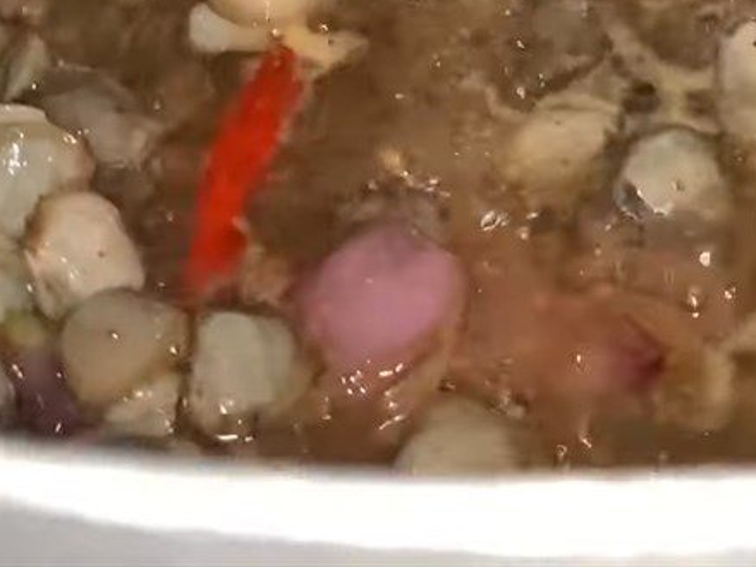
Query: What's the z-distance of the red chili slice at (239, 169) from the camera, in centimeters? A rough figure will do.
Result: It's roughly 46 centimeters from the lens.
